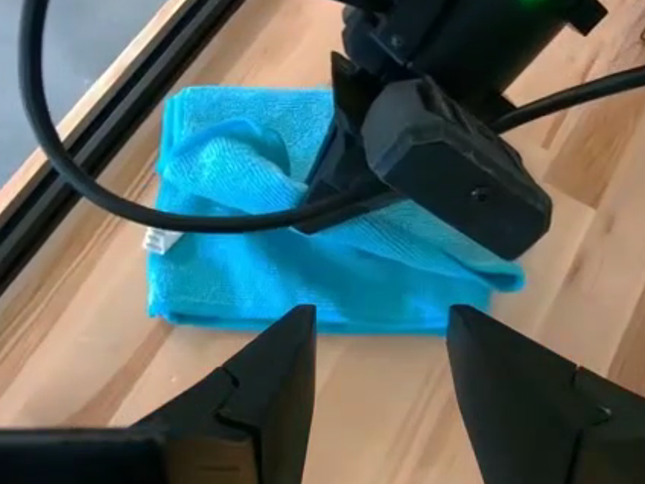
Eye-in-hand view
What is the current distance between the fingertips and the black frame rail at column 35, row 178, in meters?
I estimate 0.247 meters.
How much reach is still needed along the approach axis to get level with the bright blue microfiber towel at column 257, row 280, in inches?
Approximately 5.7 inches.
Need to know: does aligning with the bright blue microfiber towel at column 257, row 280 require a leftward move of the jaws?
Yes
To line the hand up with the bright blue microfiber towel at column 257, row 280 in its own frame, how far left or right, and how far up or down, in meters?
Move the gripper 0.057 meters to the left and 0.054 meters down.
